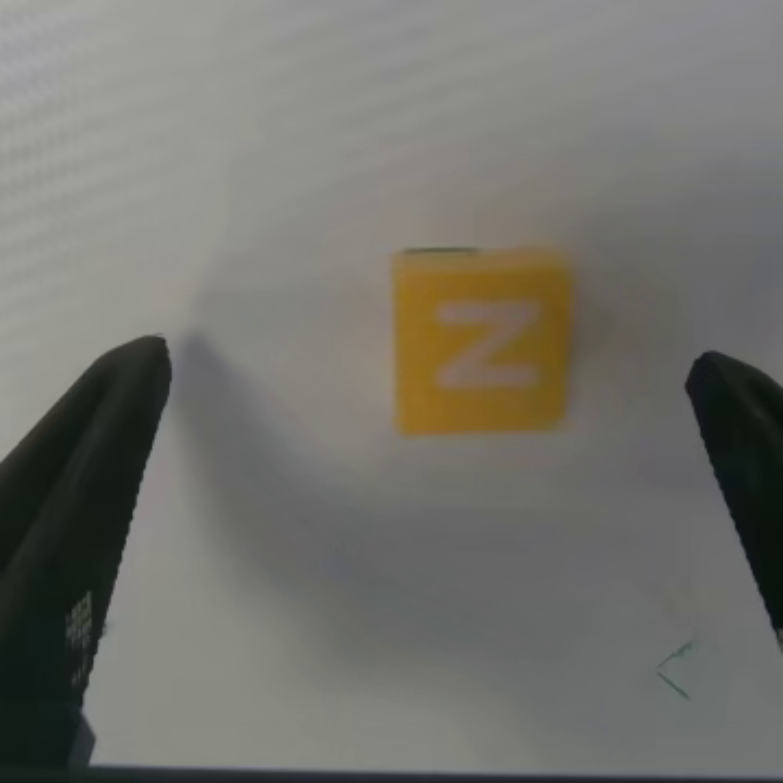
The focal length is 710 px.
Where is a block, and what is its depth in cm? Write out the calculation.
Location: (481, 301)
Edge pixels: (481, 252), (486, 432)
Span in the image = √((486 - 481)² + (432 - 252)²) = 180 px
Physical span ≈ 3.1 cm
Depth = focal length · physical span / span in the image = 710 · 3.1 / 180 = 12.2 cm
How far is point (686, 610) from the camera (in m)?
0.162
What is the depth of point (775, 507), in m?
0.100
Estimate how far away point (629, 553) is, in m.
0.155
